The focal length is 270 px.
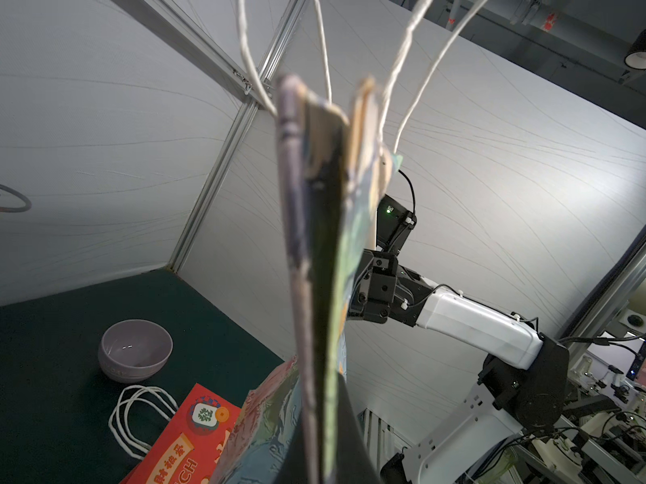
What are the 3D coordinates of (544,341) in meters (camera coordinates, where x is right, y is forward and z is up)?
(0.314, 0.387, -0.131)

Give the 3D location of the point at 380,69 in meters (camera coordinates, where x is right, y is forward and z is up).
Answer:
(0.155, 0.722, 0.440)

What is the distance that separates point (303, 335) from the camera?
2.77 inches

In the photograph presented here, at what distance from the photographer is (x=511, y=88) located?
65.1 centimetres

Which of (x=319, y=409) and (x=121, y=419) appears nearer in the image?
(x=319, y=409)

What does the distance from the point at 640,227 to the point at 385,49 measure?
0.728 m

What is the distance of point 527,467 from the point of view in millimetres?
1091

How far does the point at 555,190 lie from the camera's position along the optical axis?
25.53 inches

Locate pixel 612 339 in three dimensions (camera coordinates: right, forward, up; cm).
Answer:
(49.5, 46.5, -15.6)

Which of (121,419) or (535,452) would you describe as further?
(535,452)

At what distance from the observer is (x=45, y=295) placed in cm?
56.6

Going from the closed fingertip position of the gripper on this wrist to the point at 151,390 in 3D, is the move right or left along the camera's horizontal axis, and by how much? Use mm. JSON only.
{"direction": "left", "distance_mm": 298}

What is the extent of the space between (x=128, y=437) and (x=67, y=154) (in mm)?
446

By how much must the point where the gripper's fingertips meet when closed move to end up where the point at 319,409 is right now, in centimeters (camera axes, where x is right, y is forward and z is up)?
(-0.2, -2.2, 0.5)

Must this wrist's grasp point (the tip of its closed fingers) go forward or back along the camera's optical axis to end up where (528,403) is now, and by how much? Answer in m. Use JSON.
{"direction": "forward", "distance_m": 0.293}

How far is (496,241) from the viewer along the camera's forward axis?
68.9 centimetres

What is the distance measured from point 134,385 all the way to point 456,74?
0.927 metres

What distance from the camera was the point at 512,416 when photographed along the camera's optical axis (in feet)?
1.320

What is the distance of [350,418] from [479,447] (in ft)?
1.630

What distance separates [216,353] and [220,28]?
698mm

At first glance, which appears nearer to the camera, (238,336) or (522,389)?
(522,389)

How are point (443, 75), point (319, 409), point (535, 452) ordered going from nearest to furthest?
point (319, 409)
point (443, 75)
point (535, 452)

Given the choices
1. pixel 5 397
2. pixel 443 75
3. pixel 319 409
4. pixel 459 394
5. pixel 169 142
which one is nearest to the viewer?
pixel 319 409

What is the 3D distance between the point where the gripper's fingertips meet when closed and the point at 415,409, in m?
0.823

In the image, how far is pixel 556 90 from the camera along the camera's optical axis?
0.628 meters

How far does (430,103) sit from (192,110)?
23.50 inches

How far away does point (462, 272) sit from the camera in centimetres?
71.5
